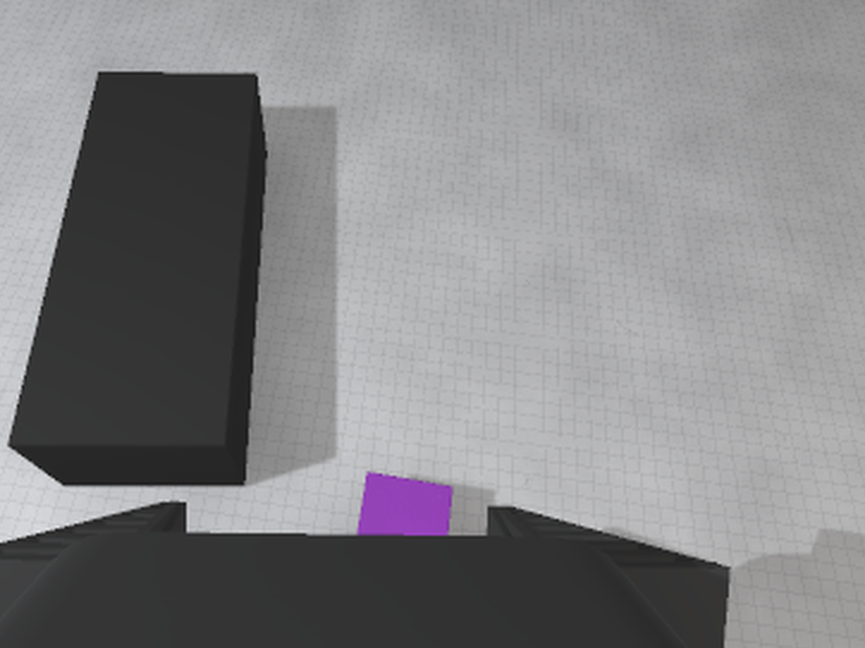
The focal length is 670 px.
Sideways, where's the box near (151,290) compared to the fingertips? About 9.7 cm to the left.
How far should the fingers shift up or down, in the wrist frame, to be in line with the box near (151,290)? I'd say 4.5 cm up.
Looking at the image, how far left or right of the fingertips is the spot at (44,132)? 21.9 cm to the left or so.
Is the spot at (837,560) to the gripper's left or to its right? right
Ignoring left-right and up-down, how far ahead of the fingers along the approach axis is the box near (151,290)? I'd say 18.7 cm.
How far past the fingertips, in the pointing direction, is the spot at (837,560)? Around 18.0 cm to go.
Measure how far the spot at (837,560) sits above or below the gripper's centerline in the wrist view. I'd say 9.9 cm down.
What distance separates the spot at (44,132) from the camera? I'd say 49.7 cm.
